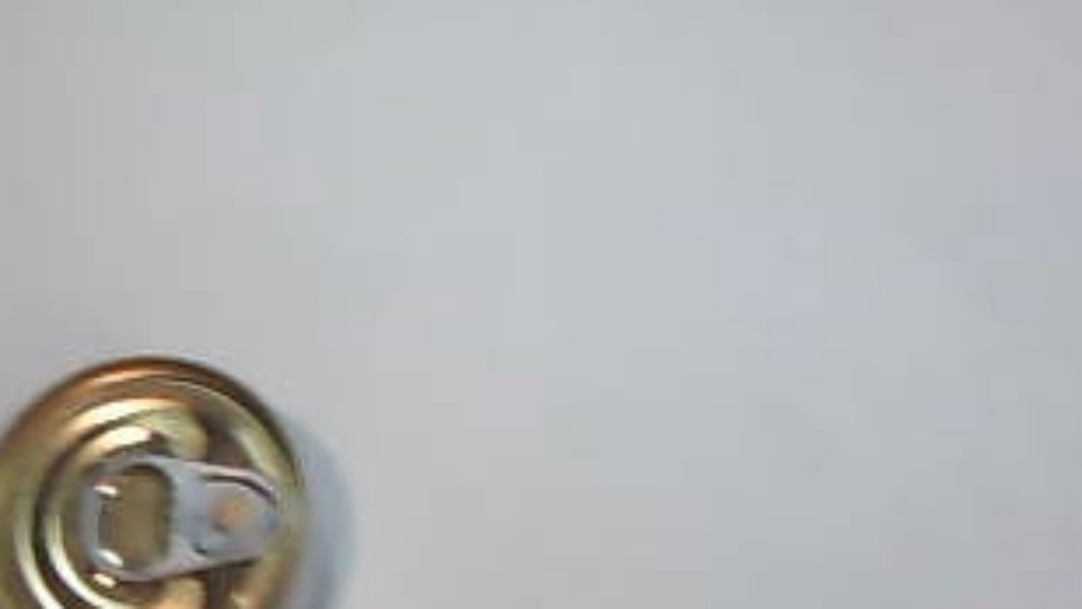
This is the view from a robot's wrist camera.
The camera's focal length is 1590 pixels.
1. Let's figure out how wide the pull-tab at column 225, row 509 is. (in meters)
Close to 0.019 meters.
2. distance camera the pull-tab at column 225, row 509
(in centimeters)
26.6 centimeters or so.
